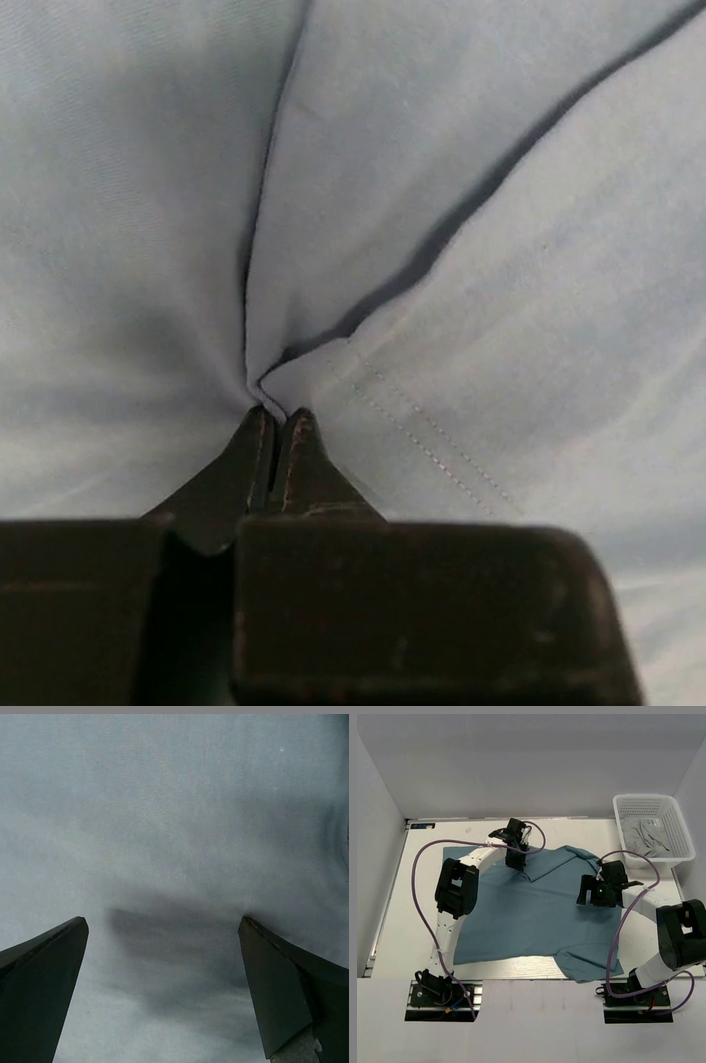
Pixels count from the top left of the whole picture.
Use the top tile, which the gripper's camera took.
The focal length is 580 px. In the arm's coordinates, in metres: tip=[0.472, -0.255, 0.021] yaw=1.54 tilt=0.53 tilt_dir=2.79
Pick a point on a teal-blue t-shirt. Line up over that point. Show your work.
Teal-blue t-shirt: at (68, 222)
Going straight down, the gripper lands at: (284, 422)
Error right in the image ≈ -0.045 m
Error up in the image ≈ 0.053 m
Image right, in the arm's axes = (cos(yaw), sin(yaw)) = (cos(1.54), sin(1.54)) = (0.031, 1.000)
Image up, in the arm's axes = (-sin(yaw), cos(yaw)) = (-1.000, 0.031)
Move = error right × image right + error up × image up = -0.045 × (0.031, 1.000) + 0.053 × (-1.000, 0.031) = (-0.054, -0.043) m
New position = tip + move = (0.472, -0.255) + (-0.054, -0.043) = (0.418, -0.298) m
Distance to move = √((-0.054)² + (-0.043)²) = 0.069 m
Lined up already (within 0.02 m)? 0.069 ≥ 0.02, so no
